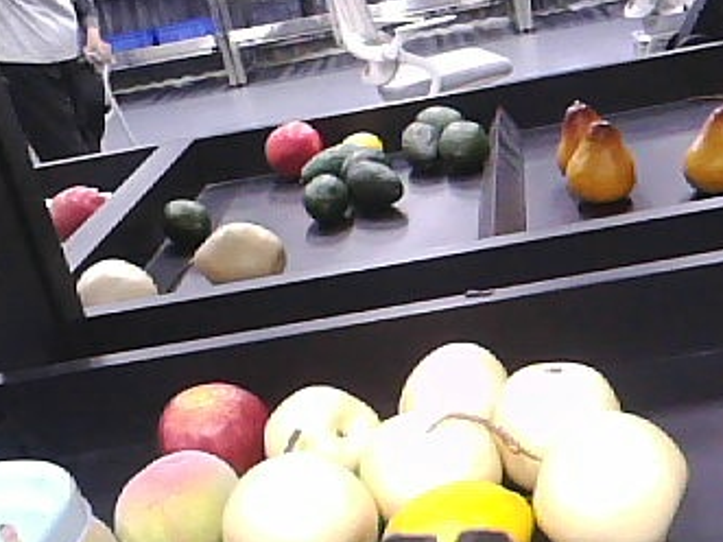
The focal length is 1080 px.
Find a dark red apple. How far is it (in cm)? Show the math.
Position in the image: (295, 140)
Endpoints: (273, 167), (308, 126)
Size in the image = sqrt((308 - 273)**2 + (167 - 126)**2) = 54 px
True size ~ 7.8 cm
Depth = focal length * true size / size in the image = 1080 * 7.8 / 54 = 156.0 cm
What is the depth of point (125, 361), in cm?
82.0
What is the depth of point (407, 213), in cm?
128.9
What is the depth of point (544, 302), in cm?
79.4
